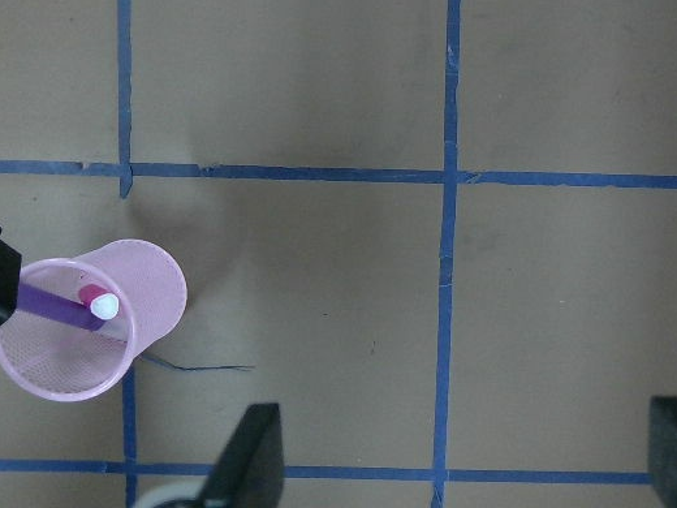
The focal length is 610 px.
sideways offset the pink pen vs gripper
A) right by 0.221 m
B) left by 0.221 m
B) left by 0.221 m
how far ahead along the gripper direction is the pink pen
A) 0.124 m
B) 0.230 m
B) 0.230 m
